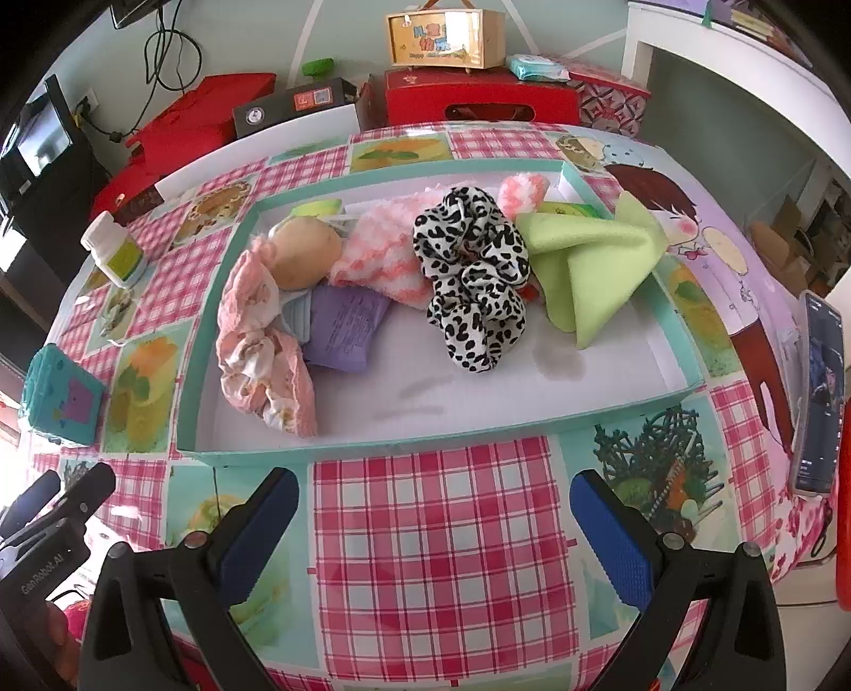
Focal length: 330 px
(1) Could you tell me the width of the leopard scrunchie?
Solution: 5.3 centimeters
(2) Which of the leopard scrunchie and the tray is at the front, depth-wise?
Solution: The tray
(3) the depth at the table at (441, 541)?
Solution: 14.0 centimeters
